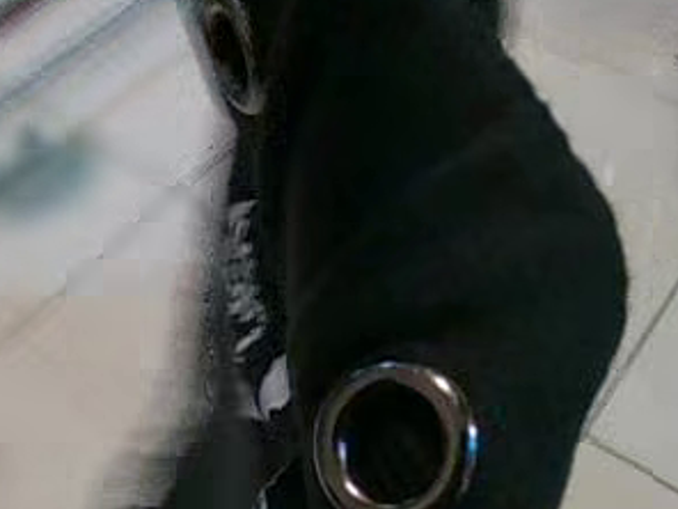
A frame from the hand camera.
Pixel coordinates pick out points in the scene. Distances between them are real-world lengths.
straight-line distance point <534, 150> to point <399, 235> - 1.2 cm.
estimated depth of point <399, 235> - 7.1 cm.
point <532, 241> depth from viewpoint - 6.7 cm.
